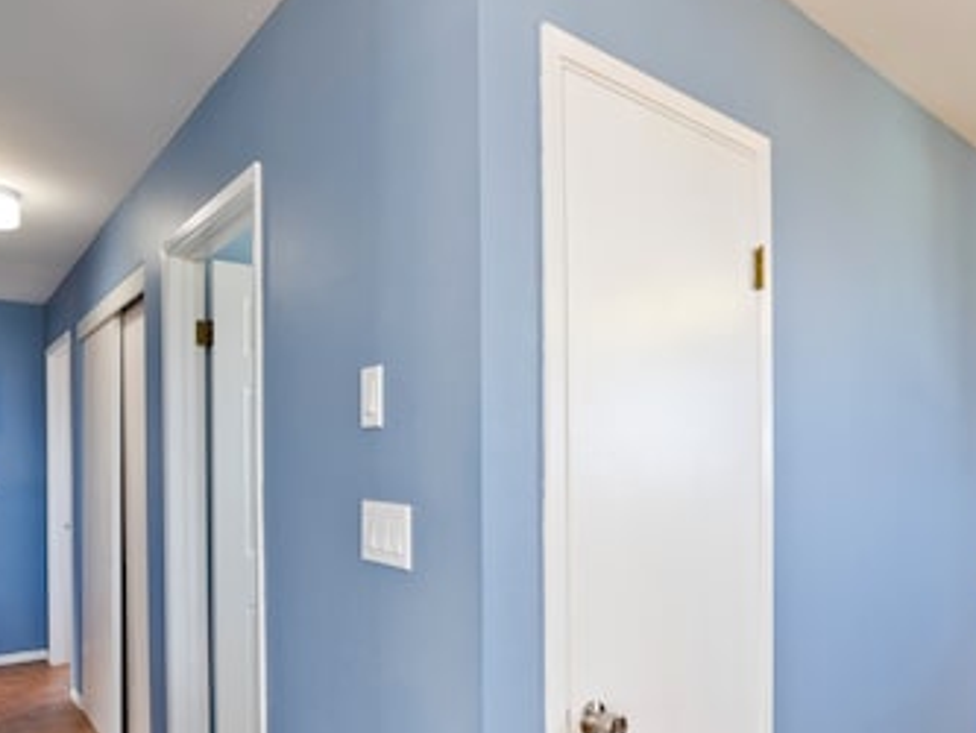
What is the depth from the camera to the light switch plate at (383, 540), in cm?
141.7
